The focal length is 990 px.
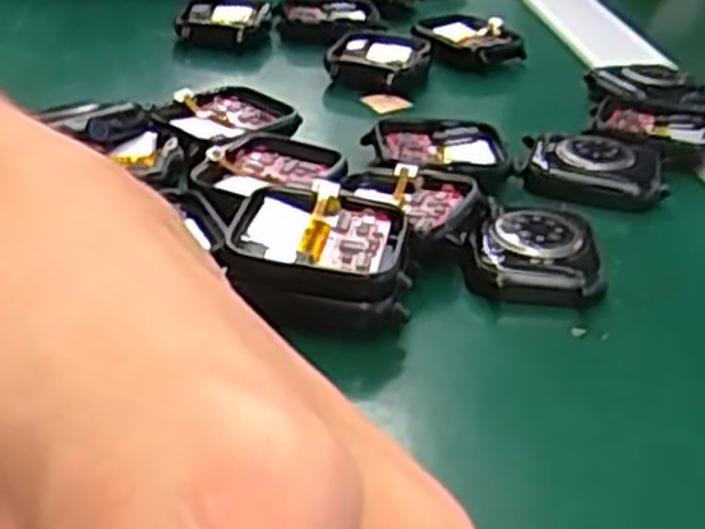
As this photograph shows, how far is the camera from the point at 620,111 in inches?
14.14

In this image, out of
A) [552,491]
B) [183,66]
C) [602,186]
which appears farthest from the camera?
[183,66]

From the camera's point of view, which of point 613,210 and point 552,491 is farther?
point 613,210

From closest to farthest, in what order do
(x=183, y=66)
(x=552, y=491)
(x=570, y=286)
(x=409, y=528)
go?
(x=409, y=528), (x=552, y=491), (x=570, y=286), (x=183, y=66)

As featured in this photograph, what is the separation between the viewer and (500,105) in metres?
0.417

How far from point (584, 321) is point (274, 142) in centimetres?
11.4

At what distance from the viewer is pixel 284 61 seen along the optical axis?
0.412 meters

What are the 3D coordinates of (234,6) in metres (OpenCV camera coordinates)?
(-0.052, -0.113, 0.434)

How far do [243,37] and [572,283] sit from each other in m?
0.209

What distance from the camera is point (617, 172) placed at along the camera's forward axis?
1.009 ft

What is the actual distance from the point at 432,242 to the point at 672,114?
0.480 ft

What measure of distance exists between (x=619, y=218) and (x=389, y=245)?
0.095 metres

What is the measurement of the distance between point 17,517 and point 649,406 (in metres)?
0.153

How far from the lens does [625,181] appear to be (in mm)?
306

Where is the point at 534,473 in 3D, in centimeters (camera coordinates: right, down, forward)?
(3.7, 4.3, 20.2)

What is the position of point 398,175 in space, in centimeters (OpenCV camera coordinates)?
(1.4, -2.6, 29.2)

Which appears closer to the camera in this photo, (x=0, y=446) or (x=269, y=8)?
(x=0, y=446)

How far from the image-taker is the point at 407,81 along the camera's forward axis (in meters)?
0.377

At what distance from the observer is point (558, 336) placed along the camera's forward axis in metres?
0.250

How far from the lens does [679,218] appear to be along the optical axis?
309 mm

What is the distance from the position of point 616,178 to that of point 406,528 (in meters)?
0.225

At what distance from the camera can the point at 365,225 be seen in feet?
0.831

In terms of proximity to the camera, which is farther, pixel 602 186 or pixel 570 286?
pixel 602 186
